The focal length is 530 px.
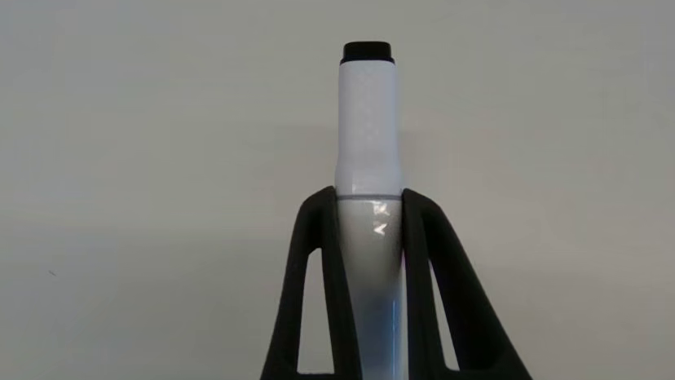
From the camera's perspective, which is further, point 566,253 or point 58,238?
point 58,238

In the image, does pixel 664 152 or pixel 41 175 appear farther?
pixel 41 175

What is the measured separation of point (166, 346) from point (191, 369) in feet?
0.04

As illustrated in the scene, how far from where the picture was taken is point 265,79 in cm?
20.4

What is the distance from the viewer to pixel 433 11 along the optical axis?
0.666 ft

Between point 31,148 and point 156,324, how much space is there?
8.9 centimetres

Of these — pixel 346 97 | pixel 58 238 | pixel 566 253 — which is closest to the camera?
pixel 346 97

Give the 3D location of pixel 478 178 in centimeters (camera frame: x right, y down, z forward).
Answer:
(4.9, -0.4, 18.6)

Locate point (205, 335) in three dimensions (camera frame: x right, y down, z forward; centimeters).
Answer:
(-4.7, 5.2, 18.4)

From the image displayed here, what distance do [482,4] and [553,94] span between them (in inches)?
1.71

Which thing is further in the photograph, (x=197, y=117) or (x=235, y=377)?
(x=197, y=117)

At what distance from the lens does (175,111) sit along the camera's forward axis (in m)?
0.21

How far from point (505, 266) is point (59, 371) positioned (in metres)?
0.17

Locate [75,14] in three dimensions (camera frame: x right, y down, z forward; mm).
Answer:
(-108, -72, 221)

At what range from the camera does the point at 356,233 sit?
11.4cm

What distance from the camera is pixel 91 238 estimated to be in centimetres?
19.7

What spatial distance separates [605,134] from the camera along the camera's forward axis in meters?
0.18

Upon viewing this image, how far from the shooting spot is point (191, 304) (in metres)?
0.19

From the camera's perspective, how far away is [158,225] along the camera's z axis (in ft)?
0.64

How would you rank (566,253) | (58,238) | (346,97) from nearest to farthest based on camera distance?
1. (346,97)
2. (566,253)
3. (58,238)

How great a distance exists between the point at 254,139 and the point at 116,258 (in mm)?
68

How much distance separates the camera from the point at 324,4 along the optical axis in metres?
0.21

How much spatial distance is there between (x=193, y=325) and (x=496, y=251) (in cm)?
11.0
